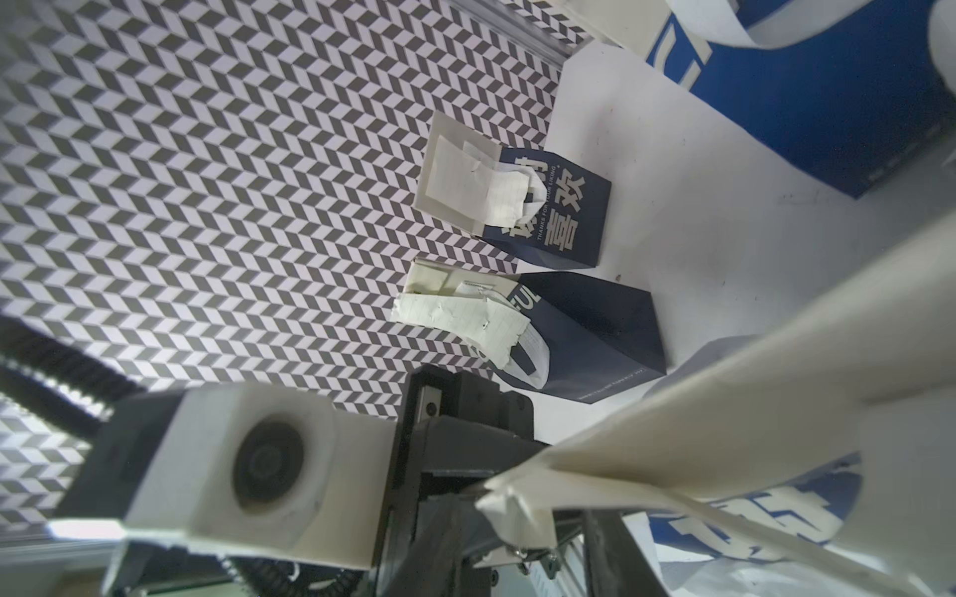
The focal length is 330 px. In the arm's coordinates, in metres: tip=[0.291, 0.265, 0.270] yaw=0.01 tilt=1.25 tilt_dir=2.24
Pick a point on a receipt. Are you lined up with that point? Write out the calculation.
Receipt: pixel (465, 181)
Spot straight below the gripper: (871, 479)
Error right in the picture ≈ -0.212 m
Error up in the picture ≈ 0.299 m
Picture right, in the arm's axes = (cos(yaw), sin(yaw)) = (cos(0.01), sin(0.01)) = (1.000, 0.010)
Picture up, in the arm's axes = (-sin(yaw), cos(yaw)) = (-0.010, 1.000)
Move = error right * picture right + error up * picture up = -0.212 * (1.000, 0.010) + 0.299 * (-0.010, 1.000) = (-0.215, 0.297) m
New position = tip + move = (0.291, 0.265) + (-0.215, 0.297) = (0.076, 0.562) m
Distance to move = sqrt((-0.215)^2 + 0.297^2) = 0.367 m
Lined up (within 0.02 m)? 0.367 >= 0.02, so no
